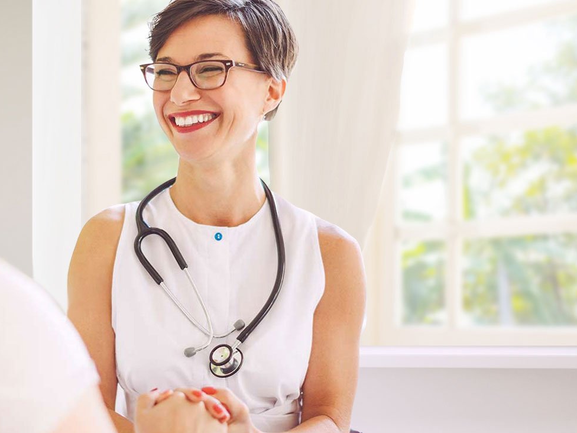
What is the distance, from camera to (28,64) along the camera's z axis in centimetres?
232

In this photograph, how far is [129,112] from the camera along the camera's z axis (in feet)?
12.9

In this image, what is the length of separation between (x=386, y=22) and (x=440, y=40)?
1.15 meters

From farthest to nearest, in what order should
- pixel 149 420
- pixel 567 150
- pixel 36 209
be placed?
pixel 567 150, pixel 36 209, pixel 149 420

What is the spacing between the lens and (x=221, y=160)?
144cm

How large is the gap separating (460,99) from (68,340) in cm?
318

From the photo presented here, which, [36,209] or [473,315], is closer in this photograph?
[36,209]

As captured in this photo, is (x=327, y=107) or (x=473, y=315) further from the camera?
(x=473, y=315)

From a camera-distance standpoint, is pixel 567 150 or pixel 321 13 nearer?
pixel 321 13

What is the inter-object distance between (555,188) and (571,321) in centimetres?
61

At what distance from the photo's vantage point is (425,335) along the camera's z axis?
3.70 metres

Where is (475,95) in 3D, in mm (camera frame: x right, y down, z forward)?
(868, -562, 3591)

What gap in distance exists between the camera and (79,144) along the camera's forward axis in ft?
8.45

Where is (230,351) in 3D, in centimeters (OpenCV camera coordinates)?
(-10, 24, 135)

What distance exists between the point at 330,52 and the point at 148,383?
146 centimetres

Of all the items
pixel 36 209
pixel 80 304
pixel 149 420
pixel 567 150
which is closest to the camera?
pixel 149 420

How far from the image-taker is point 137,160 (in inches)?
156

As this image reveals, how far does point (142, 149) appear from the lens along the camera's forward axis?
3.95 metres

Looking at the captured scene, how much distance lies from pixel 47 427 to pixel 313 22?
2.13 m

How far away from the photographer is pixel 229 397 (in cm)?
109

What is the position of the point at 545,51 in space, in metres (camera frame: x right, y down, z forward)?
(1.17, -0.75, 3.52)

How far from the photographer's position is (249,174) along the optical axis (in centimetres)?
152

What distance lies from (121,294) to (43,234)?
113cm
